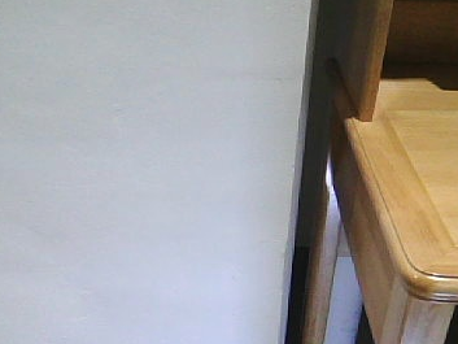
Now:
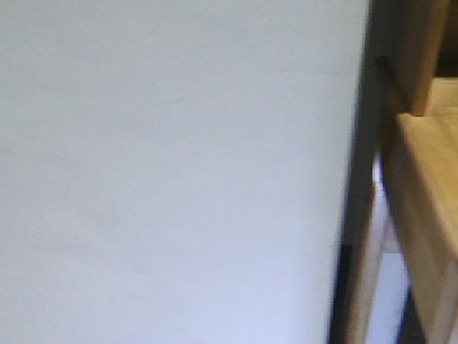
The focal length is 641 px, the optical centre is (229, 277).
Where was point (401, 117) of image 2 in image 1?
[349, 122]
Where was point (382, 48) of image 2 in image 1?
[326, 51]
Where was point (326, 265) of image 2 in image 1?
[277, 274]
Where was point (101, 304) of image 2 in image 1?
[46, 322]
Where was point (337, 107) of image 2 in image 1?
[282, 113]
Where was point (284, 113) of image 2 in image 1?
[227, 120]
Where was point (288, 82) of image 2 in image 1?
[230, 88]
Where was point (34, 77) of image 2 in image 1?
out of view
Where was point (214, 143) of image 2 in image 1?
[156, 152]
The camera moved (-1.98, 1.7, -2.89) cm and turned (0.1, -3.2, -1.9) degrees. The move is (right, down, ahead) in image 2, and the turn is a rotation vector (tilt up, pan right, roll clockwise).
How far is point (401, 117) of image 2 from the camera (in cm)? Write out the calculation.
Match in image 1: (349, 122)
Lens distortion: small
Without the rotation = (349, 122) rotated by (-0.1, 3.2, 1.9) degrees = (392, 126)
Shift in x = 392 - 401 = -9 px, too small to triangulate
Estimated depth ≈ 75.9 cm
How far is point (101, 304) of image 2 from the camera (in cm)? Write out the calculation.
Match in image 1: (46, 322)
Lens distortion: small
Without the rotation = (46, 322) rotated by (-0.1, 3.2, 1.9) degrees = (83, 317)
Shift in x = 83 - 101 = -18 px
Pixels from centre = 83 - 229 = -146 px
Depth = (focal length * move right - pixels from centre * move ahead) / shift = (641 * (-1.98) - (-146) * (-2.89)) / (-18) = (-1269.18 - 421.94) / (-18) = -1691.12 / (-18) = 94.0 cm
